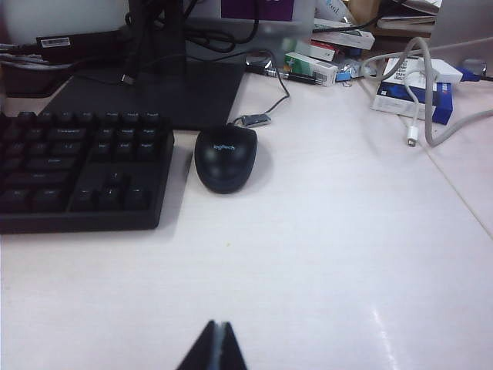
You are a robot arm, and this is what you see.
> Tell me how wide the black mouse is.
The width across the black mouse works out to 58mm.
